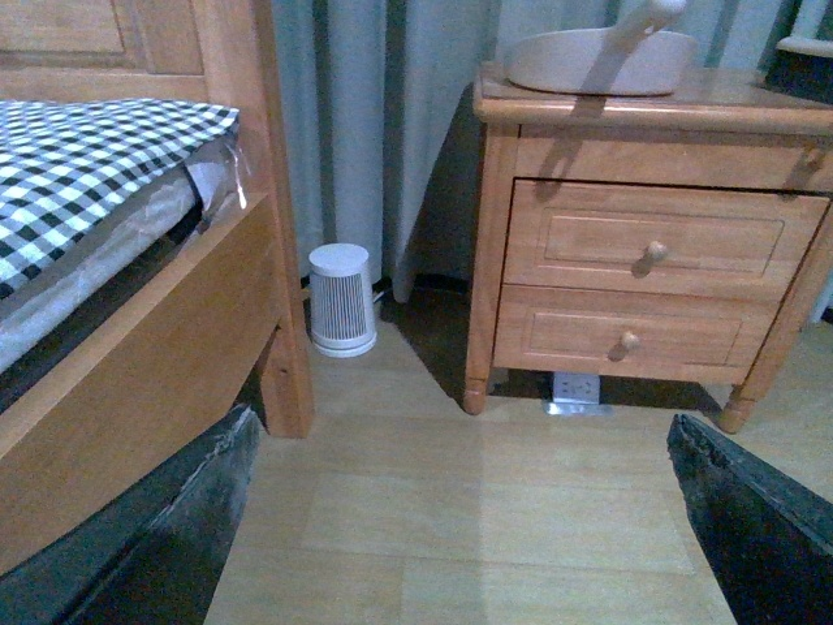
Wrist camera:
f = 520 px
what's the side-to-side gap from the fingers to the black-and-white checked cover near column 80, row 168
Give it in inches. Left by 9.2 inches
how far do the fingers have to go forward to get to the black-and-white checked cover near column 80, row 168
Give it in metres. 0.271 metres
